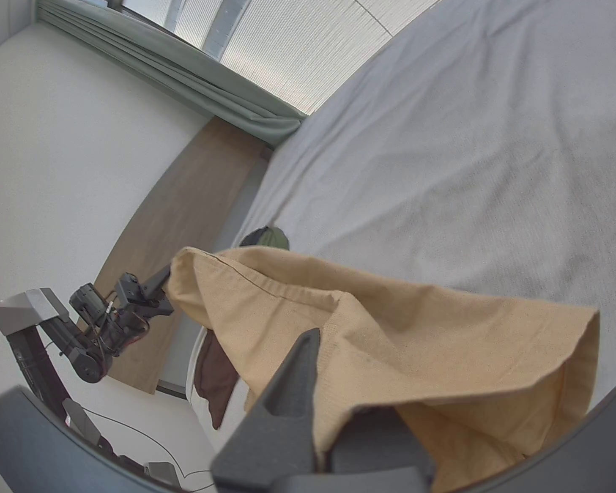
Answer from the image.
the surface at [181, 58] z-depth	84.7 centimetres
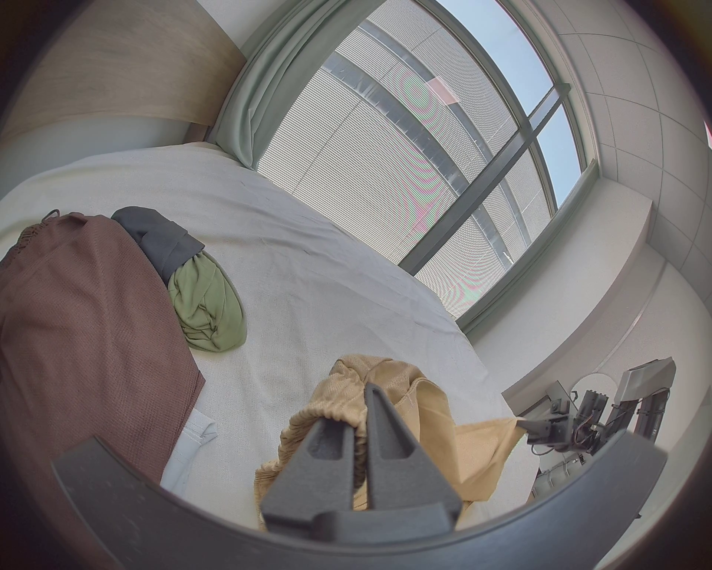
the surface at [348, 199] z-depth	114.6 centimetres
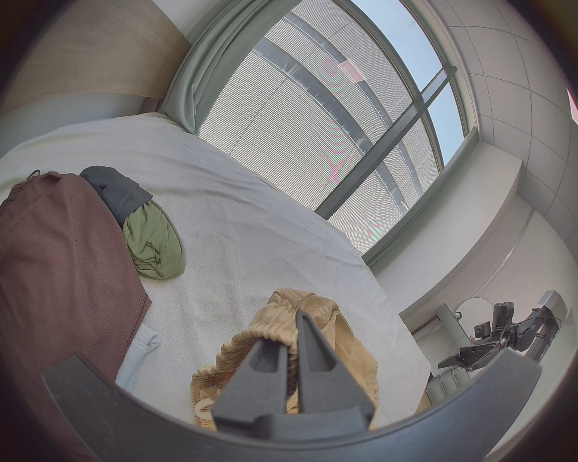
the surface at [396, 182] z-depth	144.9 centimetres
